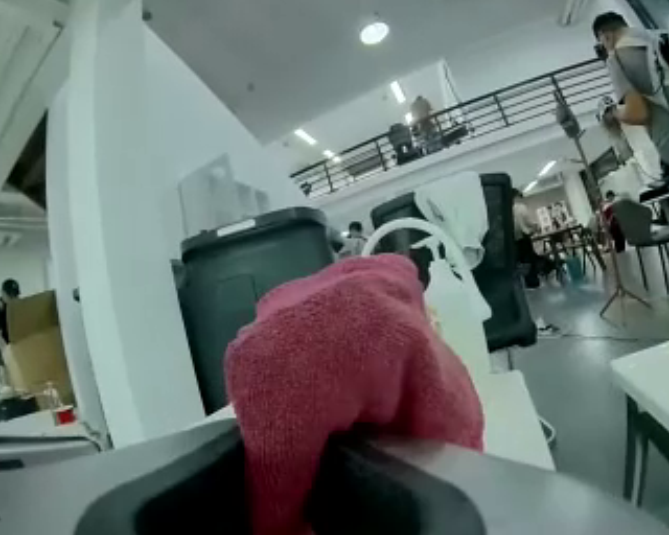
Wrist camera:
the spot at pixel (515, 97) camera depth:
514.7 centimeters
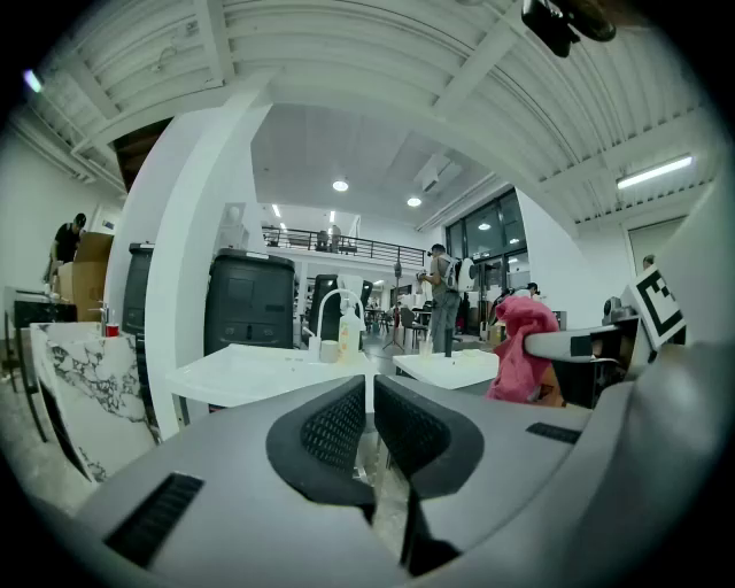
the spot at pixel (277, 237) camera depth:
532.3 centimeters
